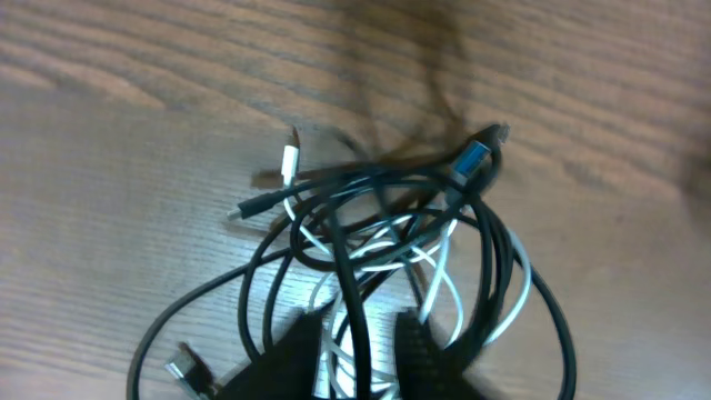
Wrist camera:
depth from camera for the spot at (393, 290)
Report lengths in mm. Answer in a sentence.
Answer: Looking through the camera, the spot at (393, 290) is about 233 mm away.
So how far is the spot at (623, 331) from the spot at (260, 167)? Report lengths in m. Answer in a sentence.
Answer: The Euclidean distance from the spot at (623, 331) to the spot at (260, 167) measures 0.269 m.
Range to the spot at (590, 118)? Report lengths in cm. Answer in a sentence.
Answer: The range from the camera to the spot at (590, 118) is 21.8 cm.
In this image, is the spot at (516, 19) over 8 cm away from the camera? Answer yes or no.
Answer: yes
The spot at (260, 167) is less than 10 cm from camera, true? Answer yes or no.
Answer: no
